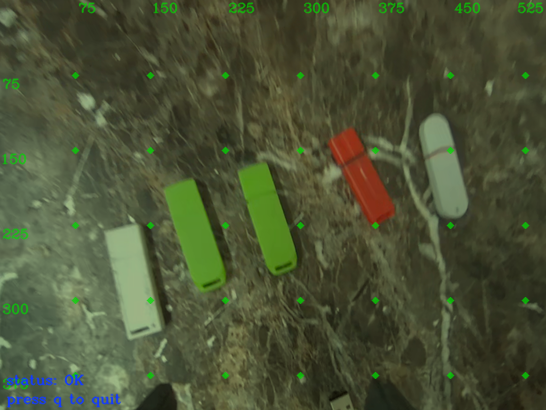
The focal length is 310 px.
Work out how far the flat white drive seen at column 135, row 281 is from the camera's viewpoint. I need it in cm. 16.5cm
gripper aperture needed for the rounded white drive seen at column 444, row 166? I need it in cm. 2.1cm
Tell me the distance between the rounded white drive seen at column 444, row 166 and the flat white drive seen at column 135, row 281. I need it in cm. 19.2cm
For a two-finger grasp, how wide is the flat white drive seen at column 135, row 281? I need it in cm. 2.0cm
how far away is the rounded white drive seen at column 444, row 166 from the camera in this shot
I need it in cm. 18.8cm
